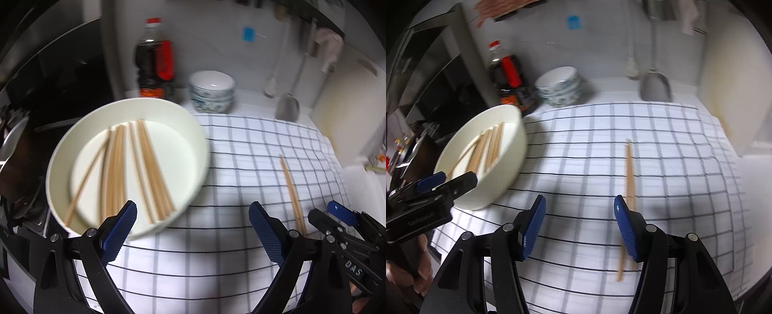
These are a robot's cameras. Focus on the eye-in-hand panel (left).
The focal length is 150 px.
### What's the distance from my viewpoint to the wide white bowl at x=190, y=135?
27.4 centimeters

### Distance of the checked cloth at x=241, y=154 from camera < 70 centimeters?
yep

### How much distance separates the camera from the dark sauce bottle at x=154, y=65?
27.7 centimeters

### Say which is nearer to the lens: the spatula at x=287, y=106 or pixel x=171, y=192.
pixel x=171, y=192

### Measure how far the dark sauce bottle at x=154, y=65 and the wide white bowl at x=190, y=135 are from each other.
18.8 centimeters

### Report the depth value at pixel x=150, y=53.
24.7 centimeters

